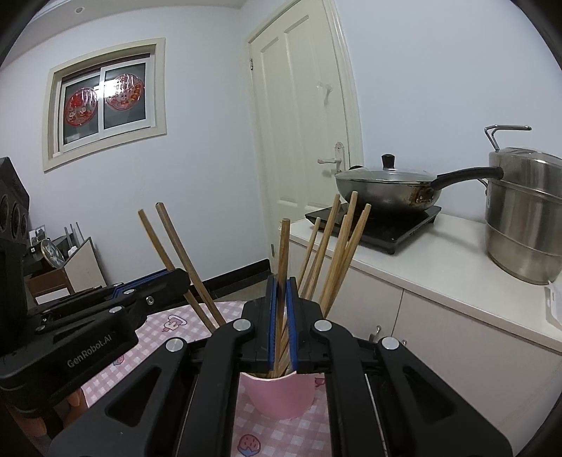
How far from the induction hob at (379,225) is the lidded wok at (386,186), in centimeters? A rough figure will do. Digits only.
9

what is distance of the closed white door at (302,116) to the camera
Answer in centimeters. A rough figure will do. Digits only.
110

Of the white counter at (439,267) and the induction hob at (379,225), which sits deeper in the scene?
induction hob

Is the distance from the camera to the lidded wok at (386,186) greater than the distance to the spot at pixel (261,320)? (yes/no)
yes

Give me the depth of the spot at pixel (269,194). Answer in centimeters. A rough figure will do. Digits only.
163

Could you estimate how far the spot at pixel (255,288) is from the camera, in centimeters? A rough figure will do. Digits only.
171

